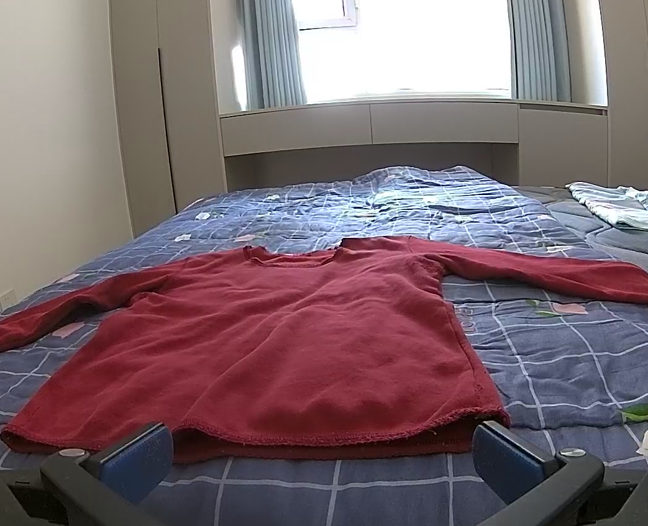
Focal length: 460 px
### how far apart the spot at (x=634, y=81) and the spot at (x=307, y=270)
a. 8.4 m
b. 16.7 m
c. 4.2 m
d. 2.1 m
d

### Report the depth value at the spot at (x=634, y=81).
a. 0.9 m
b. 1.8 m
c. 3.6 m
b

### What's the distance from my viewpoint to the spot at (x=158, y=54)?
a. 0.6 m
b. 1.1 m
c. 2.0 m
c

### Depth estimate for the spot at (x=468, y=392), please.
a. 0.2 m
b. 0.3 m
b

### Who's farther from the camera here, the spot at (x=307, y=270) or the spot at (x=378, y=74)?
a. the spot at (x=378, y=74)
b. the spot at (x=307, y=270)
a

